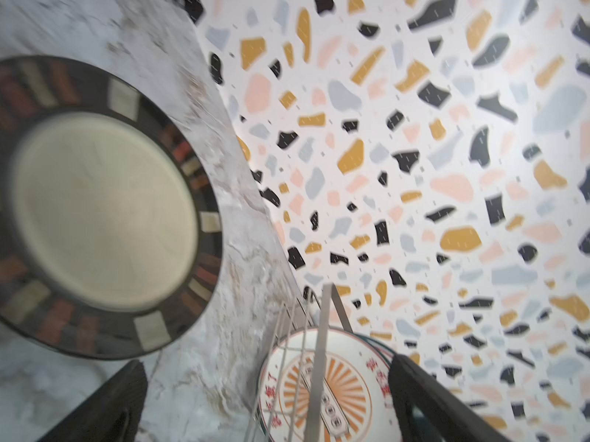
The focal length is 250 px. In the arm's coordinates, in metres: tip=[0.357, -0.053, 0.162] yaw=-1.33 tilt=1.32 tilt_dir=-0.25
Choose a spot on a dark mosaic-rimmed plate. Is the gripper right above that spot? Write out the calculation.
Dark mosaic-rimmed plate: at (19, 91)
Where the gripper would land: (49, 387)
Offset right in the picture: about -0.089 m
Offset up in the picture: about 0.150 m
Picture right, in the arm's axes = (cos(yaw), sin(yaw)) = (cos(-1.33), sin(-1.33)) = (0.238, -0.971)
Picture up, in the arm's axes = (-sin(yaw), cos(yaw)) = (0.971, 0.238)
Move = offset right * picture right + offset up * picture up = -0.089 * (0.238, -0.971) + 0.150 * (0.971, 0.238) = (0.124, 0.122) m
Goal = tip + move = (0.357, -0.053) + (0.124, 0.122) = (0.481, 0.069) m
Length of the move = sqrt(0.124^2 + 0.122^2) = 0.174 m
Lined up (within 0.02 m)? 0.174 >= 0.02, so no
